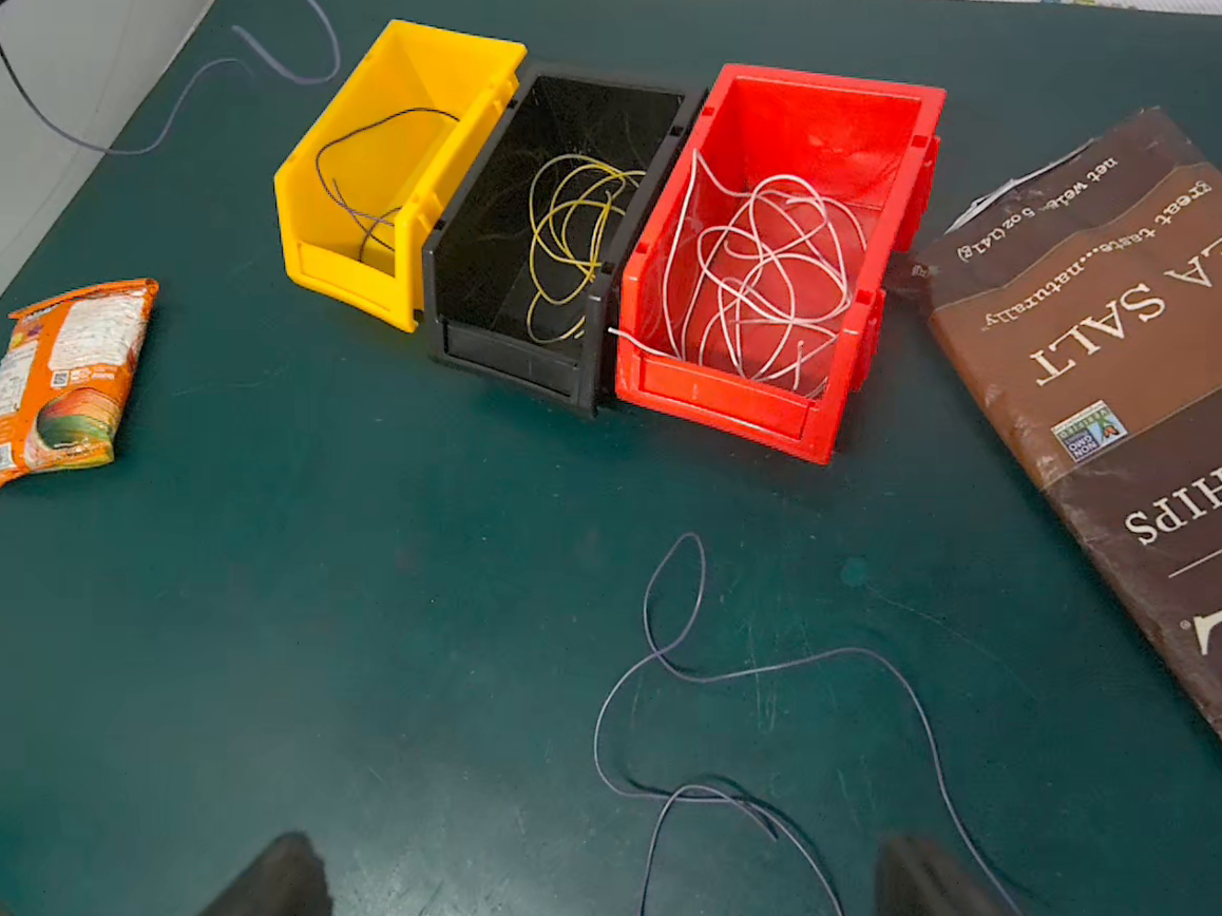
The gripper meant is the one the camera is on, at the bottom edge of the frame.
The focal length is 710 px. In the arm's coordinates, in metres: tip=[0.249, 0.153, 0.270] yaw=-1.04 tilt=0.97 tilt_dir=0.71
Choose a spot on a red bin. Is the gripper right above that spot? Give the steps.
Red bin: pixel (723, 405)
Spot straight below the gripper: (735, 875)
Error right in the picture ≈ 0.014 m
Error up in the picture ≈ 0.208 m
Picture right, in the arm's axes = (cos(yaw), sin(yaw)) = (cos(-1.04), sin(-1.04)) = (0.506, -0.862)
Picture up, in the arm's axes = (-sin(yaw), cos(yaw)) = (0.862, 0.506)
Move = error right × picture right + error up × picture up = 0.014 × (0.506, -0.862) + 0.208 × (0.862, 0.506) = (0.186, 0.093) m
Target = tip + move = (0.249, 0.153) + (0.186, 0.093) = (0.435, 0.246) m
Length of the move = √(0.186² + 0.093²) = 0.208 m
Lined up (within 0.02 m)? 0.208 ≥ 0.02, so no
